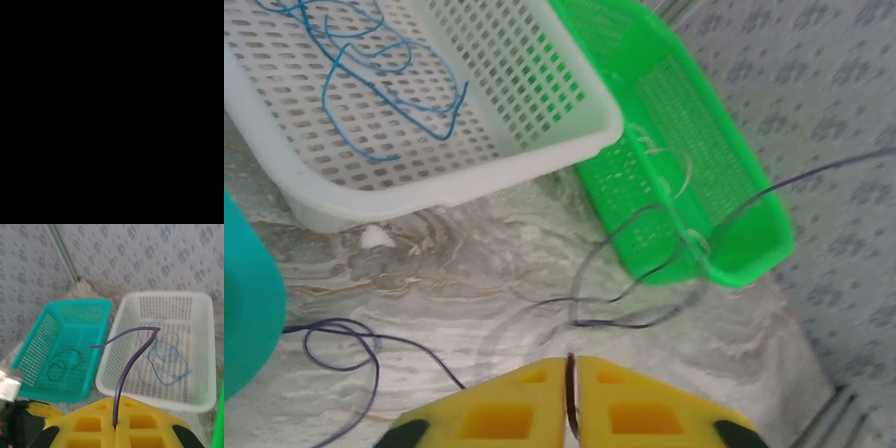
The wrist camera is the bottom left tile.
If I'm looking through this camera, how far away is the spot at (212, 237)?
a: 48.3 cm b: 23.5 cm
a
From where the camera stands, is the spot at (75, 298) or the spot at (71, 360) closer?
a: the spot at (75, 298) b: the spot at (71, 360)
b
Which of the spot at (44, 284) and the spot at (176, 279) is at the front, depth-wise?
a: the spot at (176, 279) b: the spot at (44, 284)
a
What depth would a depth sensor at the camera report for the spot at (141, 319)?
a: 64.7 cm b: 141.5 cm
a
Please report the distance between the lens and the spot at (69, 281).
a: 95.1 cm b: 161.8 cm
a
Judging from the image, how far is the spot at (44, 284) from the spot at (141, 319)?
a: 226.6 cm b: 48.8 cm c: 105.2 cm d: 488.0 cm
b
